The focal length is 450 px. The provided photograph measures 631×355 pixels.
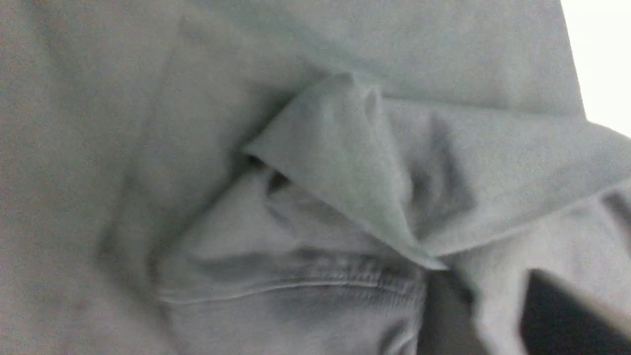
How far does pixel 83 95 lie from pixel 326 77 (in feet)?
0.318

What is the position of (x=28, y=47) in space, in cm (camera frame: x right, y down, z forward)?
(-11.0, -5.2, 16.7)

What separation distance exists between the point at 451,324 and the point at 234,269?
0.116 metres

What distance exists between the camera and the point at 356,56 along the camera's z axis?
0.205 m

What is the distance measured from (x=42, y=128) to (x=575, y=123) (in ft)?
0.810

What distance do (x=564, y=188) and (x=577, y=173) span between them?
0.012 metres

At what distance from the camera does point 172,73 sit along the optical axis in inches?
7.10

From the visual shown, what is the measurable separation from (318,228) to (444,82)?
10.0 cm

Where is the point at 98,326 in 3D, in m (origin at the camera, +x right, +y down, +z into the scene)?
(-0.085, 0.053, 0.170)

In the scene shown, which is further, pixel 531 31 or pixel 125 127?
pixel 531 31

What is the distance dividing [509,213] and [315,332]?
110 millimetres

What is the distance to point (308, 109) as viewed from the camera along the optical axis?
0.619 feet

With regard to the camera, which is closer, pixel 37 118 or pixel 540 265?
pixel 37 118

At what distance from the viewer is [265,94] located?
193 mm

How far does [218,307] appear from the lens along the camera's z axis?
184mm

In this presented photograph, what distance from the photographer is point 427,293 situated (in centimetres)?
9.8

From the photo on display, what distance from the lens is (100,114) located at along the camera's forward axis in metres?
0.171

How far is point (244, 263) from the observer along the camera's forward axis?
18.7 cm

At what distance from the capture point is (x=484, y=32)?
233mm

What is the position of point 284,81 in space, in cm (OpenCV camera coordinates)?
(-1.7, -4.5, 19.3)
